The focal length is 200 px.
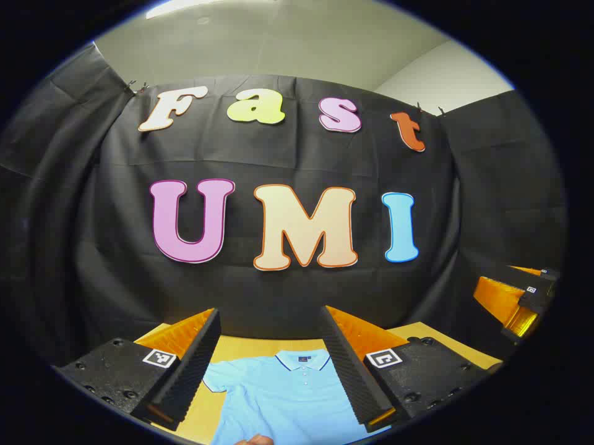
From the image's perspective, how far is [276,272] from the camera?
0.577 metres

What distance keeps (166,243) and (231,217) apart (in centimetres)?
23.7

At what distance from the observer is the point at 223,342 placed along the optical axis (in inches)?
20.19

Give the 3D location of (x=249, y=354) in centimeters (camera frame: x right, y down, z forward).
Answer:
(-13.0, 46.4, 46.8)

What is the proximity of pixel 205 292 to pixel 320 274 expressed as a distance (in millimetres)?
374

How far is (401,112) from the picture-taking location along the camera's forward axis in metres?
0.790

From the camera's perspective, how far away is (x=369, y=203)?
65.0 centimetres

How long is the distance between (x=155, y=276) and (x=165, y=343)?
615 mm

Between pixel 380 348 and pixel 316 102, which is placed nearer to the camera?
pixel 380 348

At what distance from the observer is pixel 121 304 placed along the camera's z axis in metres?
0.462

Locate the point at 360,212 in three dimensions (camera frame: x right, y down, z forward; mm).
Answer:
(214, -39, 640)

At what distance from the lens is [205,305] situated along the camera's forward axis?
21.32 inches

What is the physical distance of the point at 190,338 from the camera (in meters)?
0.083

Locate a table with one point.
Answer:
(198, 420)

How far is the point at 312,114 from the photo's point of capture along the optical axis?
0.732 m

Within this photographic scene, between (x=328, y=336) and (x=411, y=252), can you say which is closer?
(x=328, y=336)

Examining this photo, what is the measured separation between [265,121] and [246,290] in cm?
71.5

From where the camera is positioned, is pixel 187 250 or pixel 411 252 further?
pixel 411 252

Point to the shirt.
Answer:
(291, 395)
